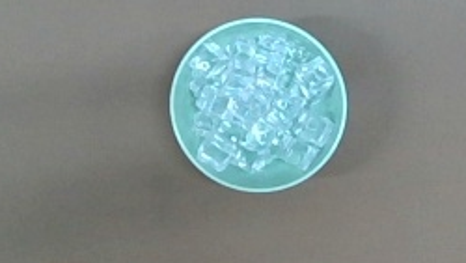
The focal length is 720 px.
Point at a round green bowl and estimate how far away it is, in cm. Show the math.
Position in the image: (282, 176)
Opposite edges: (170, 95), (346, 115)
Apparent size = sqrt((346 - 170)^2 + (115 - 95)^2) = 177 px
Real size: about 13.5 cm
Depth = focal length * real size / apparent size = 720 * 13.5 / 177 = 54.9 cm
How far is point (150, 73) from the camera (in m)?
0.596
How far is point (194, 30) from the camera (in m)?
0.593
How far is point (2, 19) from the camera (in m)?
0.590
